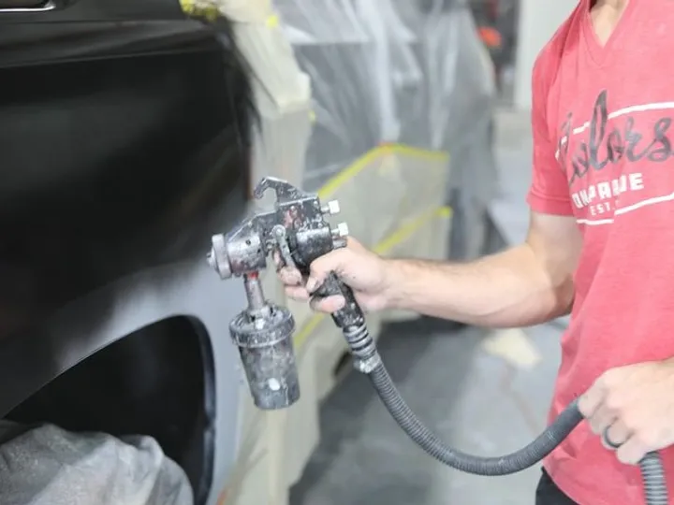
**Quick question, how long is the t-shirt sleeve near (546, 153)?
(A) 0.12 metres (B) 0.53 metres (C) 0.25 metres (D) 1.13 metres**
(C)

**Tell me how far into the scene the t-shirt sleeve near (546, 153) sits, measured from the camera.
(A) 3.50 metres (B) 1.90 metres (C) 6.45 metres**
(B)

